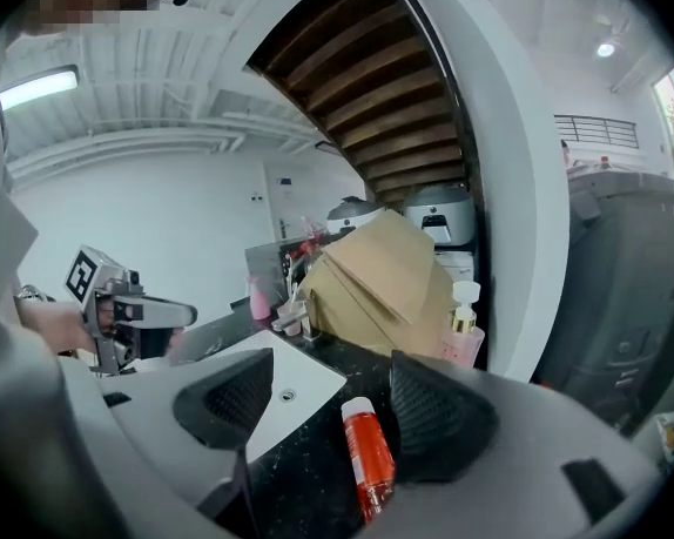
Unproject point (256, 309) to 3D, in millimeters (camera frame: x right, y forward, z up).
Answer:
(-360, 744, -182)

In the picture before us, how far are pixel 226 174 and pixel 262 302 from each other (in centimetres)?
226.8

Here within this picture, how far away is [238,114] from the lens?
53.49 inches

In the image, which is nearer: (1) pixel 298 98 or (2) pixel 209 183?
(1) pixel 298 98

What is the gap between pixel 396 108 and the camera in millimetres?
1247

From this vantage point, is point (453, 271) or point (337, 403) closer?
point (337, 403)

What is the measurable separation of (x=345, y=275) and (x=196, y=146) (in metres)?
2.580

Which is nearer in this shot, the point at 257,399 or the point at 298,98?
the point at 257,399

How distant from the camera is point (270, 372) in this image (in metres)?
0.087

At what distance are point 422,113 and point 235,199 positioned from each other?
2444 millimetres

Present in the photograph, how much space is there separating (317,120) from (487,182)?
173.0 centimetres

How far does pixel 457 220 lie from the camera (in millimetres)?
1055

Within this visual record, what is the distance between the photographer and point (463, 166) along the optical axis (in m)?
1.589

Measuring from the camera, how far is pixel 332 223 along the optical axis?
60.45 inches

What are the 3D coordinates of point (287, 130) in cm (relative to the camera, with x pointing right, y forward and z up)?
(-67.7, 198.0, 189.8)

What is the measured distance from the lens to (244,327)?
0.694m

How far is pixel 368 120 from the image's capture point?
1431 millimetres

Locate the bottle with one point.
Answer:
[368,449]
